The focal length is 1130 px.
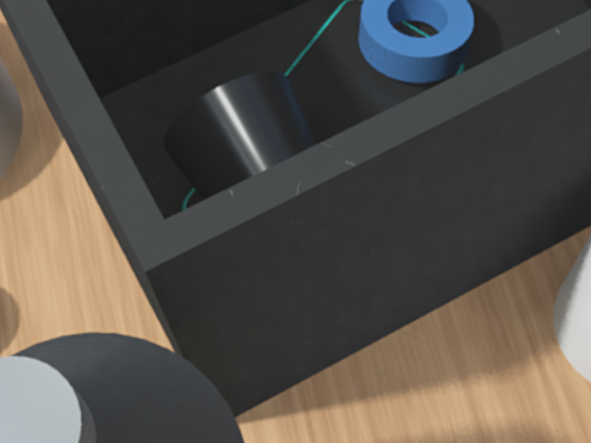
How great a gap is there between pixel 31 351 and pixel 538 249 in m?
0.321

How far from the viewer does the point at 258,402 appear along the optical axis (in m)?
0.541

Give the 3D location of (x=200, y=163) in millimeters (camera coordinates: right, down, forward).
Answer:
(-44, -27, 526)

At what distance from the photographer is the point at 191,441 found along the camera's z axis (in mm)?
284

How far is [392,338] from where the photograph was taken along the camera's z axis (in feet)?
1.828

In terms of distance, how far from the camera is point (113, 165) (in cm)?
35.3

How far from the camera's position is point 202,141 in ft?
1.716

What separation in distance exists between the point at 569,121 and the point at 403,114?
0.298 feet

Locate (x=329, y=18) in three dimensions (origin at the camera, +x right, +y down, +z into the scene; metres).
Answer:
(0.019, -0.110, 0.617)

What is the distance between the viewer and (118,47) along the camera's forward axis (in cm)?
57.7

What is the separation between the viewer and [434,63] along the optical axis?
22.69 inches

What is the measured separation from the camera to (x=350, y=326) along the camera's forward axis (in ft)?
1.666

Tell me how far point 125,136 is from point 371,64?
0.135m

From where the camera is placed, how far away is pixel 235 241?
355 millimetres

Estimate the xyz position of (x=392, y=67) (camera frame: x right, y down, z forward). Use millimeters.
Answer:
(50, -79, 583)
